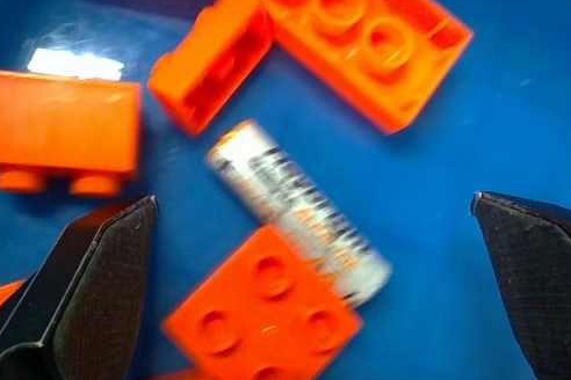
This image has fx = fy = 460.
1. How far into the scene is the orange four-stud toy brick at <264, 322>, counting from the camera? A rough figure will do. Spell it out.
Four inches.
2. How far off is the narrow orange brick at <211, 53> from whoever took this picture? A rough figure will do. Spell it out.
Four inches.
